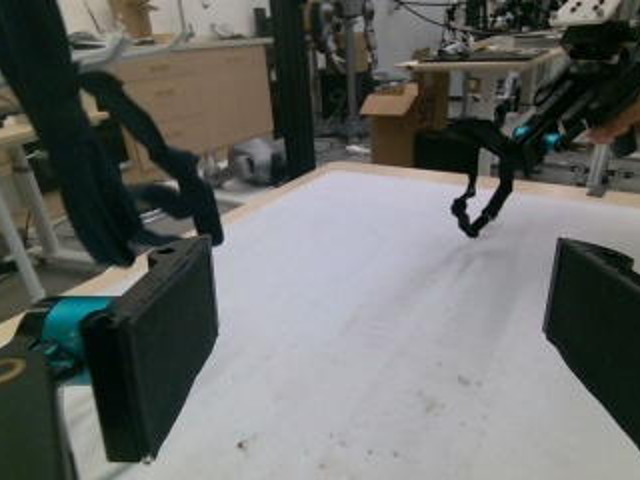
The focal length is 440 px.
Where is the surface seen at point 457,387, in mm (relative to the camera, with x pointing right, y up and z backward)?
(90, -96, -279)

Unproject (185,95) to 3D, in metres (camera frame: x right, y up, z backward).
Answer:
(-0.912, 0.984, -2.977)

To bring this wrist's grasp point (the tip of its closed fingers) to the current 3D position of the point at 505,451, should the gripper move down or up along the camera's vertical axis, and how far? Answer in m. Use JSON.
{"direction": "down", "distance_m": 0.109}

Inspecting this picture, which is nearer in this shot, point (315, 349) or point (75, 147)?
point (75, 147)

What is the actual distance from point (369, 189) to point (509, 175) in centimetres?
26.3

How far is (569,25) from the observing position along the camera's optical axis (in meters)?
0.37

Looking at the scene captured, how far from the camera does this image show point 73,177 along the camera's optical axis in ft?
0.53

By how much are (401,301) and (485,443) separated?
14.8cm

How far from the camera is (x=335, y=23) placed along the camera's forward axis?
3531 millimetres

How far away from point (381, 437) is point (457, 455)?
0.04m

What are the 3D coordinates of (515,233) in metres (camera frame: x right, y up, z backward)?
(0.218, 0.008, -0.474)

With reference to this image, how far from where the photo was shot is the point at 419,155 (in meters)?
2.28

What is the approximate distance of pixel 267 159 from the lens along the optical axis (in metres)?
2.53

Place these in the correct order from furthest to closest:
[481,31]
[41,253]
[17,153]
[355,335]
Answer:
[481,31], [41,253], [17,153], [355,335]

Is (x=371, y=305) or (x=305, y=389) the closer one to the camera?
(x=305, y=389)

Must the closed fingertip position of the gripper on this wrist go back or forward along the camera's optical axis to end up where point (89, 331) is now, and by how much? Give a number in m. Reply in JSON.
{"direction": "back", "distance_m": 0.049}

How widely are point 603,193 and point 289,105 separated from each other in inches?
44.53

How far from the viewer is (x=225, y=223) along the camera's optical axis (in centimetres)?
59.2

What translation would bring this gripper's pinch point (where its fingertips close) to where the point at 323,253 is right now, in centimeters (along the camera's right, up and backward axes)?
(-1.1, -0.7, -35.4)

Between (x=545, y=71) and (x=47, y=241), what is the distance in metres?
3.04

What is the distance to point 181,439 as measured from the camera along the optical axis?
26.3 cm

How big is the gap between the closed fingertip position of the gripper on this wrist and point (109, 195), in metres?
0.11

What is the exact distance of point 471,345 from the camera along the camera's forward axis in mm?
315

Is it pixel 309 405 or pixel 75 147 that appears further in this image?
pixel 309 405

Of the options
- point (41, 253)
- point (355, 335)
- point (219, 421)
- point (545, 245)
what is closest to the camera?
point (219, 421)

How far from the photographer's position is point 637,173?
7.253ft

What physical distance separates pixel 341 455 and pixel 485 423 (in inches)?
3.43
